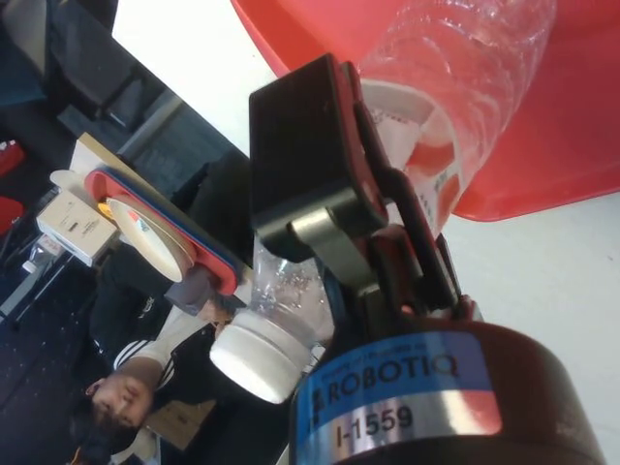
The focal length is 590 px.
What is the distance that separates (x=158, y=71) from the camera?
577 mm

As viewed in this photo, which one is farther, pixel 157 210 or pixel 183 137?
pixel 183 137

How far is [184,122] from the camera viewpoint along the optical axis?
2.56 metres

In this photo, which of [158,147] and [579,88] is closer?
[579,88]

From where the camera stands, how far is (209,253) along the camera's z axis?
1.18 m

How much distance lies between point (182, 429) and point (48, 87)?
6.597 ft

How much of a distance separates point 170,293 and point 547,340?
0.89 metres

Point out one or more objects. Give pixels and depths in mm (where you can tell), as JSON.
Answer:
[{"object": "seated person", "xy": [127, 407], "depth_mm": 1725}, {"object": "bottle", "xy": [455, 107]}]

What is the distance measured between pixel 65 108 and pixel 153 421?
164.4 centimetres

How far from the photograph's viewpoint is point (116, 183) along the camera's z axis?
114.9cm

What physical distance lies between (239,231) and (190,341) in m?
0.47

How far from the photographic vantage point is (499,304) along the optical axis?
1.849ft

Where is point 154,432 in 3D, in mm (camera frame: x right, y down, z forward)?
(-831, 1002, 3138)

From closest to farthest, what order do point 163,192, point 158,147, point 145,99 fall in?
point 145,99, point 158,147, point 163,192

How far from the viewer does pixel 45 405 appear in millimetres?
4097

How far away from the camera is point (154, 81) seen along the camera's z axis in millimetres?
1379

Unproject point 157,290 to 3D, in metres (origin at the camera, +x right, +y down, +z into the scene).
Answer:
(-0.422, 0.129, 1.618)

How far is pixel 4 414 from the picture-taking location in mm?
3943
